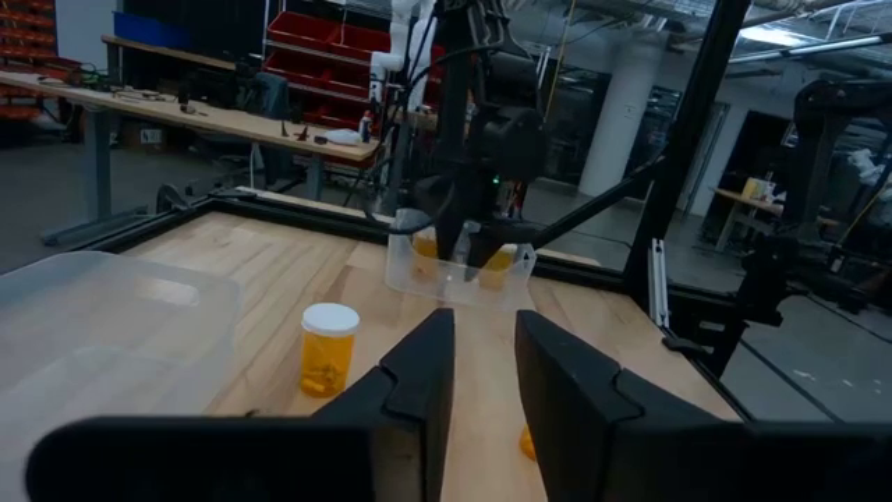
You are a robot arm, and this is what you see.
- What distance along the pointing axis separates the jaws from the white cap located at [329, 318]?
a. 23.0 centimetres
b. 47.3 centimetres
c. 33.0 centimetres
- a.
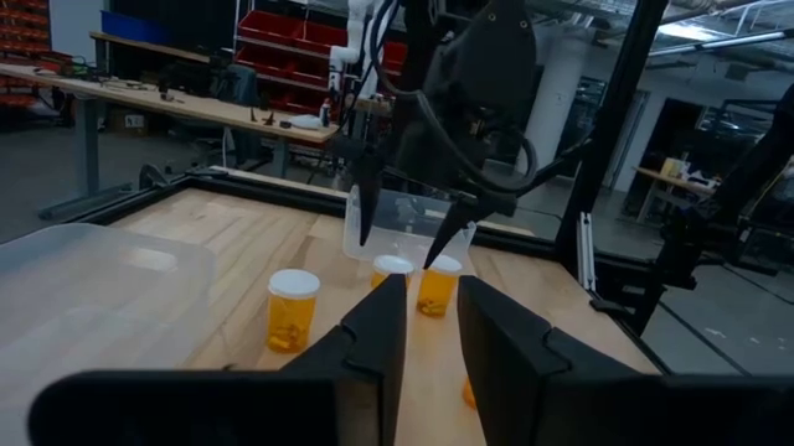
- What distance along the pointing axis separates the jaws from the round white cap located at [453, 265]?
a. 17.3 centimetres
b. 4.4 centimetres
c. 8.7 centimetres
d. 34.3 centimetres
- d.
